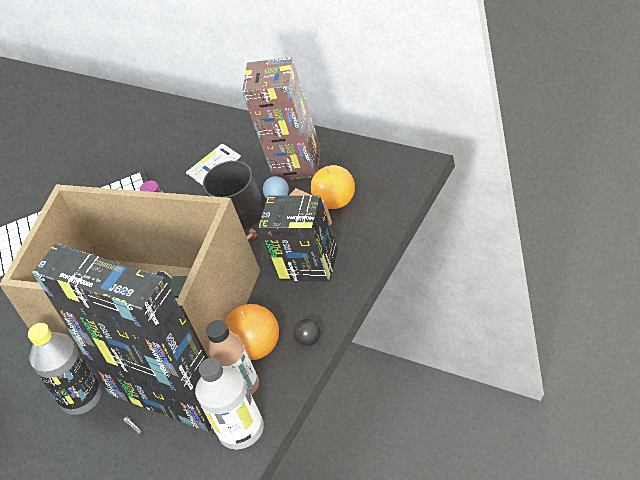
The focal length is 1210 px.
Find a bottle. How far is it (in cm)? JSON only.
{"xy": [228, 405], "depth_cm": 161.2}
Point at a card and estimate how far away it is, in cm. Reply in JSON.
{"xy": [212, 160], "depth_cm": 208.9}
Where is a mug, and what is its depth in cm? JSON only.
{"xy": [233, 182], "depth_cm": 199.4}
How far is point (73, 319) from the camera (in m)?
1.645
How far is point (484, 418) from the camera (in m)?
2.721
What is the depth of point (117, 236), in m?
1.923
